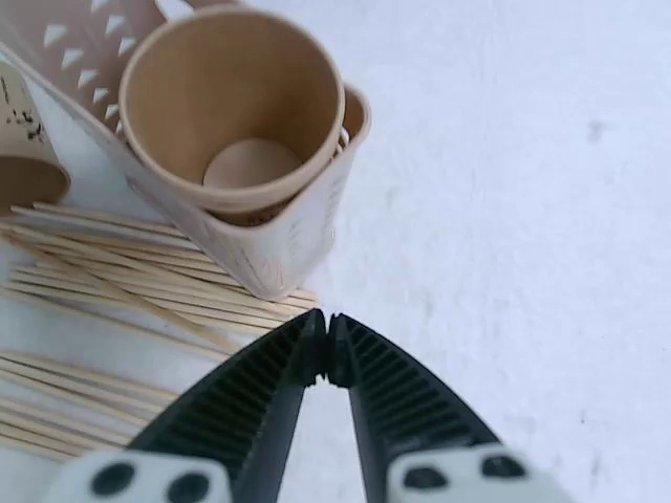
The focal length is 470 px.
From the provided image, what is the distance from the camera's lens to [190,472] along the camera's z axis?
7.6 cm

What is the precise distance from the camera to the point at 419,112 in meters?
0.35

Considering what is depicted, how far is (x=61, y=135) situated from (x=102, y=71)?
0.13 m

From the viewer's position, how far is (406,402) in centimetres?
9.5

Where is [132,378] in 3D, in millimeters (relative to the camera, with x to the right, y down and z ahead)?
(-137, 82, 305)

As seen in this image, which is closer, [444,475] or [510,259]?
[444,475]

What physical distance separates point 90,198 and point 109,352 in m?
0.11

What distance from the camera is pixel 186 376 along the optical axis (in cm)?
30.5

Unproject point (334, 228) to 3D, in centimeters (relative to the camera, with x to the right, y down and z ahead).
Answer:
(-0.8, -1.6, 32.7)

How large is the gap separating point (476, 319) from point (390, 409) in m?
0.24

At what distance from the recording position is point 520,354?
0.31 metres

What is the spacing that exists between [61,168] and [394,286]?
9.08 inches

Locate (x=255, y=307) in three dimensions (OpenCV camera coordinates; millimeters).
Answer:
(-61, 37, 315)

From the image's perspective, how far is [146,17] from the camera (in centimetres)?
24.0

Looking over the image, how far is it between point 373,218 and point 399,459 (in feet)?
0.84

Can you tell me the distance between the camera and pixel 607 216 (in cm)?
33.5

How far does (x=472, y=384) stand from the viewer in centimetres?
30.9

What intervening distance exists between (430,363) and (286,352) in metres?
0.21

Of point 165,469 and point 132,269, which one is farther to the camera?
point 132,269

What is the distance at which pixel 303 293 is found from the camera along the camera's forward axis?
0.32 m
